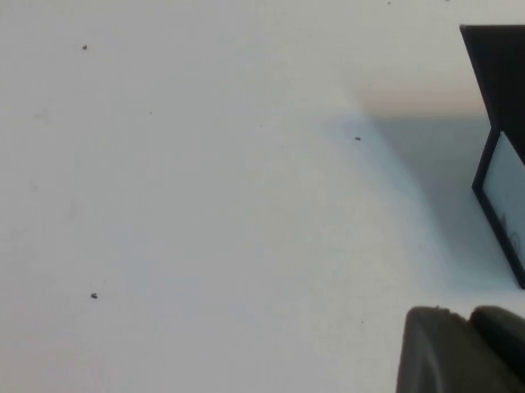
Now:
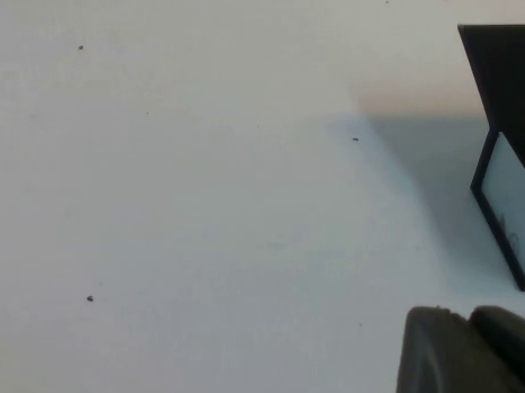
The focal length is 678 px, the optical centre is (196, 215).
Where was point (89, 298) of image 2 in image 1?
[93, 296]
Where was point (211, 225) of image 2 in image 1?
[213, 224]
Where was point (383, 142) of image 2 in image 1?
[384, 141]
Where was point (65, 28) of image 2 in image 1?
[68, 27]
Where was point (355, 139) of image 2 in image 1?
[357, 138]
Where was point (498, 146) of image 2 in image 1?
[500, 146]
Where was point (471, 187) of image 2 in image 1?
[472, 186]
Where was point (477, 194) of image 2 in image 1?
[478, 193]
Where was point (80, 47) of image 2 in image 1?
[84, 47]
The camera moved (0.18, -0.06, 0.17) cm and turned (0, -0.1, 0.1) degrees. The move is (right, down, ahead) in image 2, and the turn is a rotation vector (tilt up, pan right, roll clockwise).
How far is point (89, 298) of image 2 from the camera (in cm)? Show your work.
Same point in image 1: (93, 296)
Lens distortion: small
With the camera's turn undone = (93, 296) rotated by (0, 0.1, -0.1) degrees = (94, 296)
Shift in x = 94 - 89 = 5 px, too small to triangulate
Depth ≈ 31.3 cm
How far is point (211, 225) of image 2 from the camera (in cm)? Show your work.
Same point in image 1: (213, 224)
Lens distortion: small
With the camera's turn undone = (213, 224) rotated by (0, 0.1, -0.1) degrees = (214, 224)
Shift in x = 214 - 211 = 3 px, too small to triangulate
Depth ≈ 34.2 cm
